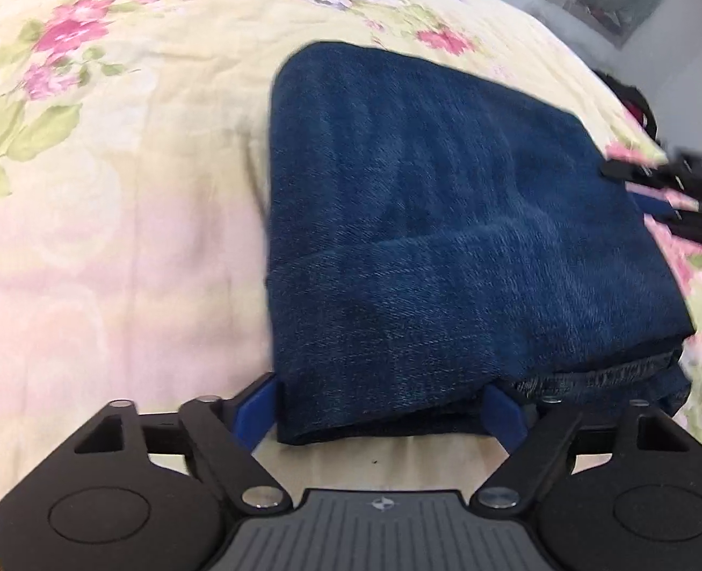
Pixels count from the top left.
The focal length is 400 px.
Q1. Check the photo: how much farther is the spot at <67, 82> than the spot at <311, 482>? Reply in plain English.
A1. By about 6.0 centimeters.

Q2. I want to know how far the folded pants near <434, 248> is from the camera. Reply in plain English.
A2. The camera is 16.2 centimeters from the folded pants near <434, 248>.

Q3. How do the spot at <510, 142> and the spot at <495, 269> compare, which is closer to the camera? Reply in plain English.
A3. The nearer one is the spot at <495, 269>.

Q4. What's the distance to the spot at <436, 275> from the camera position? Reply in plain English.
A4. I'd say 15.7 centimeters.

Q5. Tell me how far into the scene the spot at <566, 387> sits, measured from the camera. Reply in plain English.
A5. The depth is 16.2 centimeters.

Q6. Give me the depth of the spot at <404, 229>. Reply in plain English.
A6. The camera is 16.5 centimeters from the spot at <404, 229>.

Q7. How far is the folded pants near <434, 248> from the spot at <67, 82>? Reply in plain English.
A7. Straight line: 28.3 centimeters.

